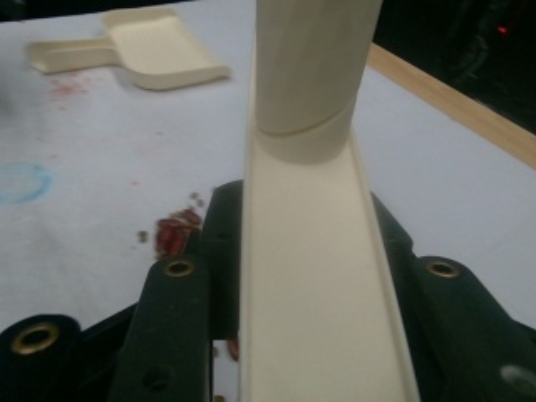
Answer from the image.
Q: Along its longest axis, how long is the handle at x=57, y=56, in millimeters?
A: 87 millimetres
